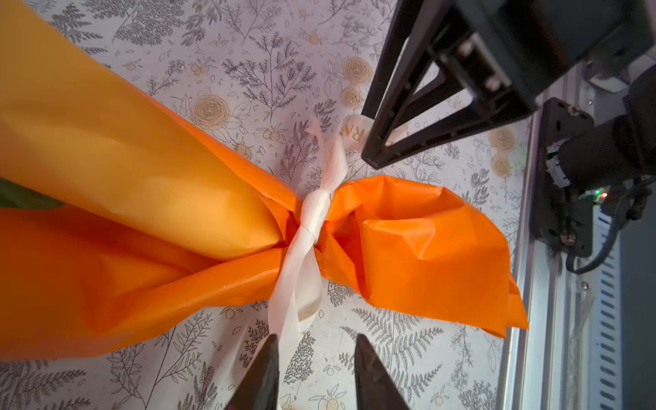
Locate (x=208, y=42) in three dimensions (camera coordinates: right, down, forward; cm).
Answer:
(-12.6, -18.7, 26.5)

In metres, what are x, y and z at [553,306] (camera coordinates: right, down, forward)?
(0.258, 0.093, 0.250)

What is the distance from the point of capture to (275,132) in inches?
9.85

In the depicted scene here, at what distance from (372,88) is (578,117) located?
14.19 inches

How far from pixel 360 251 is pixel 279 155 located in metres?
0.139

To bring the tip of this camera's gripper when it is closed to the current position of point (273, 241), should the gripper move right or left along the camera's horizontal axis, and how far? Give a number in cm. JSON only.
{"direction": "left", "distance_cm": 3.1}

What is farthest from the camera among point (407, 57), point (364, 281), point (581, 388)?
point (581, 388)

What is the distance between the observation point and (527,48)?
0.090m

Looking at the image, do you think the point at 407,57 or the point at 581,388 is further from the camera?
the point at 581,388

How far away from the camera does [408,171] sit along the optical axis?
0.866 feet

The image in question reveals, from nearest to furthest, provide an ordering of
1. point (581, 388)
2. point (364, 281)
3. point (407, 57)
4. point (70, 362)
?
point (407, 57), point (364, 281), point (70, 362), point (581, 388)

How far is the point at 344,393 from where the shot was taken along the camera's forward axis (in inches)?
7.87

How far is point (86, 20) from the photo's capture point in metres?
0.248

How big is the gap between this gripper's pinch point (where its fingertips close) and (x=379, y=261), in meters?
0.073

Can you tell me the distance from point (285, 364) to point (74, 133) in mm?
185

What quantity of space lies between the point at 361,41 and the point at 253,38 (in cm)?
13.9

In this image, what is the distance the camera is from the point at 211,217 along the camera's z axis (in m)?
0.135

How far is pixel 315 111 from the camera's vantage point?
10.40 inches

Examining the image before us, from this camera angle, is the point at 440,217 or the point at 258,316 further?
the point at 258,316

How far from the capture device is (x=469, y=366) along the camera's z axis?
0.222 meters

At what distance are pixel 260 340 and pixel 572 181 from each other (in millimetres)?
383

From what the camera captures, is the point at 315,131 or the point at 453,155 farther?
the point at 453,155

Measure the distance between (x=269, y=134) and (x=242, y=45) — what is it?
0.373 feet

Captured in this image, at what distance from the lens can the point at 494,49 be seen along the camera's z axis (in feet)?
0.291

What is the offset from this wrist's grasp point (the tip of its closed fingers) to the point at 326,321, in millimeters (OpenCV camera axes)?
(9, 40, 117)

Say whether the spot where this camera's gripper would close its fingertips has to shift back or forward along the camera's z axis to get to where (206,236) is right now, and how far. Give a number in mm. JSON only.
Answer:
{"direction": "forward", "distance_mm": 42}

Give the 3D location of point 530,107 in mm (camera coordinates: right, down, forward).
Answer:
(94, -45, 101)
